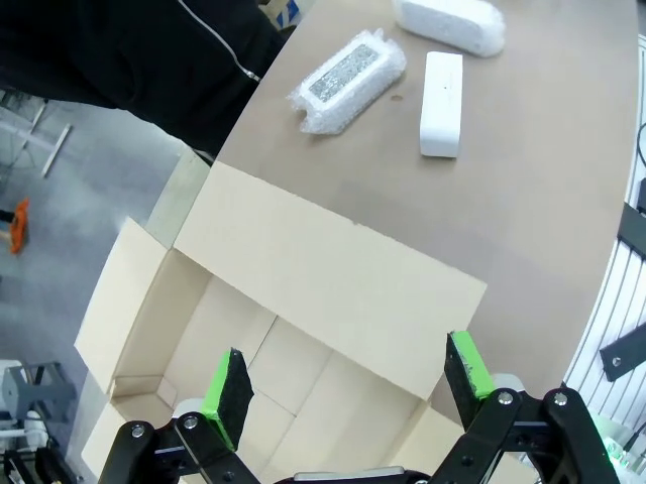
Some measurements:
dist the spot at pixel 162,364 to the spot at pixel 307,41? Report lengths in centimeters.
Approximately 59.0 cm.
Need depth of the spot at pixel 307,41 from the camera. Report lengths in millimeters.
Approximately 574 mm.
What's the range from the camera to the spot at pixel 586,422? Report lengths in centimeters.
Approximately 7.1 cm.
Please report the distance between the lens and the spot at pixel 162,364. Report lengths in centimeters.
Approximately 50.9 cm.
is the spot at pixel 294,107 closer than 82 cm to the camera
Yes.
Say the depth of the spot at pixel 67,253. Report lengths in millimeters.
Approximately 2048 mm.
